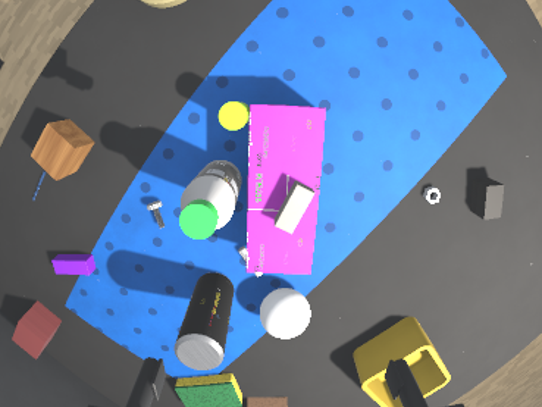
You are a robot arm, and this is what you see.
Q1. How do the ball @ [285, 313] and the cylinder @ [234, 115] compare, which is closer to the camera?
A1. cylinder

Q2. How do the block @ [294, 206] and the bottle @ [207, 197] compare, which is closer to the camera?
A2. bottle

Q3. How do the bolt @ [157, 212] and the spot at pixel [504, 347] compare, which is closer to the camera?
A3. bolt @ [157, 212]

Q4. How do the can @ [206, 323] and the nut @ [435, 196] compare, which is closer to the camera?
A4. can

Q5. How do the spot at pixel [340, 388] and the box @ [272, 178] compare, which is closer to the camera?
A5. box @ [272, 178]

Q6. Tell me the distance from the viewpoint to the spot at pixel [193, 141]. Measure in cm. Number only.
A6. 36.7

